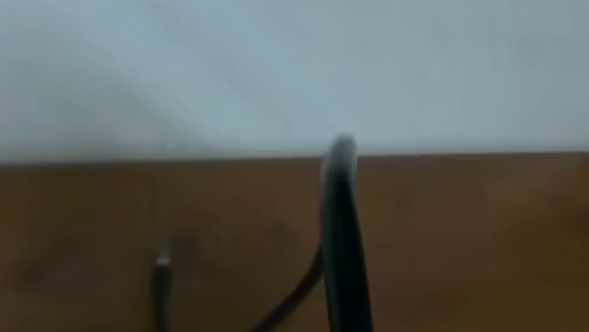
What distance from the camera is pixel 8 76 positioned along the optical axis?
0.39 metres

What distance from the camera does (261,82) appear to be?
0.45 meters

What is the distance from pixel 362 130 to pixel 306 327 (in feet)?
0.59

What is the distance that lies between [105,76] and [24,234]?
4.37 inches

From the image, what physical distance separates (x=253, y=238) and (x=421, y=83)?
0.18m

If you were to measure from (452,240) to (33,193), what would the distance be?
12.45 inches

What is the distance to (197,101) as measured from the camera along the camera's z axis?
17.51 inches

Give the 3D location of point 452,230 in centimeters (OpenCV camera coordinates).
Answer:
(13.5, 5.5, 51.9)

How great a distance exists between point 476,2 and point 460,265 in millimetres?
202

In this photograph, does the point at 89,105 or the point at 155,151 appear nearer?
the point at 89,105

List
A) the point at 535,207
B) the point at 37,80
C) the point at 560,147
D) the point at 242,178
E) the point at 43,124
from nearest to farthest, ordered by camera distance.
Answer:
the point at 37,80 → the point at 43,124 → the point at 242,178 → the point at 535,207 → the point at 560,147

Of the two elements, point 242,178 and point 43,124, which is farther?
point 242,178

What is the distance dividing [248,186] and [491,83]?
0.730ft

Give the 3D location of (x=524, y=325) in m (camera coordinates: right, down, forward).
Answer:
(0.182, 0.126, 0.473)

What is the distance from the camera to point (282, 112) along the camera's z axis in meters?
0.48

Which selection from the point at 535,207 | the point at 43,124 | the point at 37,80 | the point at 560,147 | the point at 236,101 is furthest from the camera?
the point at 560,147

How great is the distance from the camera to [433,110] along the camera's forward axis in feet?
1.74

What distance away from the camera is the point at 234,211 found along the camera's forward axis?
1.520 ft

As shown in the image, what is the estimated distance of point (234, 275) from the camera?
1.404 feet

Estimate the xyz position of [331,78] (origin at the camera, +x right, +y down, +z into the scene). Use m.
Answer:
(0.028, -0.064, 0.465)

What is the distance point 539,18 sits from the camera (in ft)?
1.57

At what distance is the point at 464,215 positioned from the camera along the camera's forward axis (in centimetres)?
53.4

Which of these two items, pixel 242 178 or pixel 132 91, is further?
pixel 242 178
